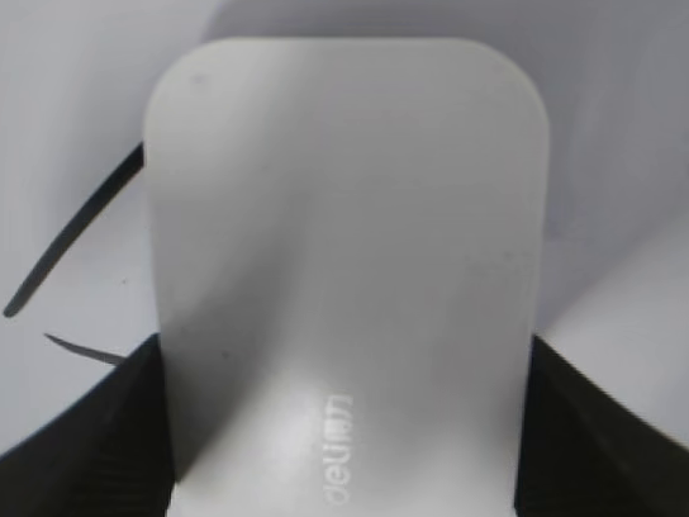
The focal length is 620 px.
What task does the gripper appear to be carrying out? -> The gripper appears to be grasping or handling a pale object above a light surface.
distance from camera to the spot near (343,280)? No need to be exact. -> about 4 inches
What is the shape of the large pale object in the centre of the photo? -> A rectangle with rounded corners
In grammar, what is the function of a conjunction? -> A conjunction joins words, phrases or clauses together.
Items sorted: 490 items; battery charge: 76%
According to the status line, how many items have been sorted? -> The status line reports that 490 items have been sorted.
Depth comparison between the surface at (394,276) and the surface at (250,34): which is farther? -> the surface at (250,34)
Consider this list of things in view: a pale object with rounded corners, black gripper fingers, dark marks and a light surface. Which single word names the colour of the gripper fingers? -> Black
